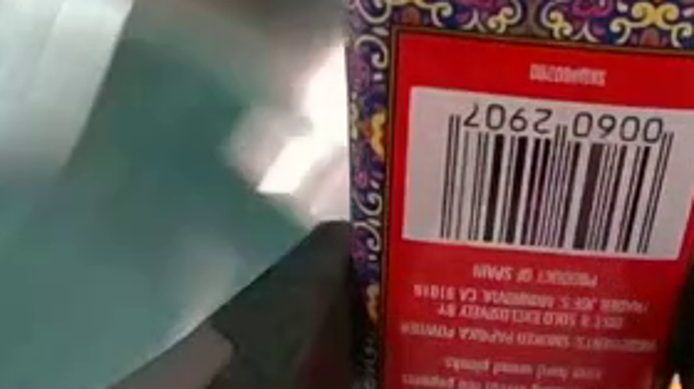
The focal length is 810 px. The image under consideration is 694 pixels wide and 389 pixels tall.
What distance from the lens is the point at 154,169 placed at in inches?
13.12

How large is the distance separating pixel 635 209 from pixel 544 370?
2.3 cm

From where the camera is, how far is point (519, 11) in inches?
2.79

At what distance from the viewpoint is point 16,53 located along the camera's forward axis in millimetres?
206

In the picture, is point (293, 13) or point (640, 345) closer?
point (640, 345)

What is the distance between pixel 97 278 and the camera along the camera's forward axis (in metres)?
0.319

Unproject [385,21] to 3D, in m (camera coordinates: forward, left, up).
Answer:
(0.074, -0.004, 0.016)

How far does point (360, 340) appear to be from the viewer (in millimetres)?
95

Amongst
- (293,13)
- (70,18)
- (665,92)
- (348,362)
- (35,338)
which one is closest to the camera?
(665,92)

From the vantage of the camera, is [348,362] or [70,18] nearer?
[348,362]

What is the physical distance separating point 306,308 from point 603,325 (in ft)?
0.108

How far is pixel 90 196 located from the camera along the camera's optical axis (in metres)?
0.323

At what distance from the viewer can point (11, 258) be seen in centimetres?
30.9

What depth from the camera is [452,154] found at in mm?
79

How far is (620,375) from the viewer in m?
0.090

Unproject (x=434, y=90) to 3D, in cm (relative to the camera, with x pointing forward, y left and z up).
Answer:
(7.6, -0.9, 1.0)

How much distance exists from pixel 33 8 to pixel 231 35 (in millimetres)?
151

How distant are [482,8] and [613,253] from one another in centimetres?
3.0

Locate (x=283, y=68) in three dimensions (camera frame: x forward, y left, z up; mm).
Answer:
(362, 27, 57)

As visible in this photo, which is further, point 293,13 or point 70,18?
point 293,13

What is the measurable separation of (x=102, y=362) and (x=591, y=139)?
0.273 meters

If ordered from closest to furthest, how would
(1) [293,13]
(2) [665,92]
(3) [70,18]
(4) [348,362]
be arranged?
(2) [665,92] < (4) [348,362] < (3) [70,18] < (1) [293,13]
